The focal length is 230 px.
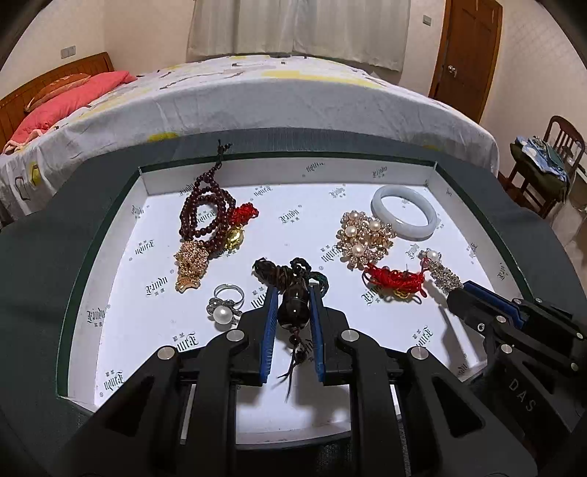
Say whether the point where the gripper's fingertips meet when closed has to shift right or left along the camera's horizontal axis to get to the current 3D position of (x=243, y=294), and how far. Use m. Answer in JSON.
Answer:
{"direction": "left", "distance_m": 0.032}

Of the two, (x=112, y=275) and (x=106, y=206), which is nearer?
(x=112, y=275)

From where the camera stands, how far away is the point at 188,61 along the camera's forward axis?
120.5cm

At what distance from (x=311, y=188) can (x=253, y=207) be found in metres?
0.06

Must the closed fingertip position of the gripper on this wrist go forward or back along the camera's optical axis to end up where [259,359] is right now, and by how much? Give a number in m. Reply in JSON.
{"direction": "back", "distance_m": 0.062}

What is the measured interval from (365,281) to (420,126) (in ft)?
1.34

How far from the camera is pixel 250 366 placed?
65 mm

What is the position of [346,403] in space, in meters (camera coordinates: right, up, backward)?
(0.028, -0.088, -0.094)

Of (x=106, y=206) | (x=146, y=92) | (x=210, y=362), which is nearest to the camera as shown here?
(x=210, y=362)

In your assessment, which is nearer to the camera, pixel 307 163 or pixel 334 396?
pixel 334 396

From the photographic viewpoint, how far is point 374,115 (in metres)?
0.37

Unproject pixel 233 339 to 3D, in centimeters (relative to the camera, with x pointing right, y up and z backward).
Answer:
(-2.2, -3.7, -7.4)

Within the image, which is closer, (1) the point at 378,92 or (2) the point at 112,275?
(2) the point at 112,275

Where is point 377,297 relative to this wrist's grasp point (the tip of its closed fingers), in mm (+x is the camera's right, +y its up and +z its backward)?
(56, -5, -10)

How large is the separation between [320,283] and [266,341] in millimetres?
71

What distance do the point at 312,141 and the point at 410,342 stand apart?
0.988ft

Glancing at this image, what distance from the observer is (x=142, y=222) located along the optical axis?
173 mm

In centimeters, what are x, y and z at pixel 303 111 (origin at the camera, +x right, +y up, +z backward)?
(1.8, 22.4, -36.2)

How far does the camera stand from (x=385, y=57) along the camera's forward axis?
122.6cm

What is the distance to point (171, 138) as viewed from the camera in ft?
1.12

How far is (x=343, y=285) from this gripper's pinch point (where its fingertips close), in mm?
37

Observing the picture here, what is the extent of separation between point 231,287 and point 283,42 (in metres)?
1.73

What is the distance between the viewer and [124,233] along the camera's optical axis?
6.04 inches

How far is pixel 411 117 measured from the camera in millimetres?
368

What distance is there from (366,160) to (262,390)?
21.4cm

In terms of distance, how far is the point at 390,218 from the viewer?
179 millimetres

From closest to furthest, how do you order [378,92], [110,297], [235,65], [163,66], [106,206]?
[110,297] → [106,206] → [378,92] → [235,65] → [163,66]
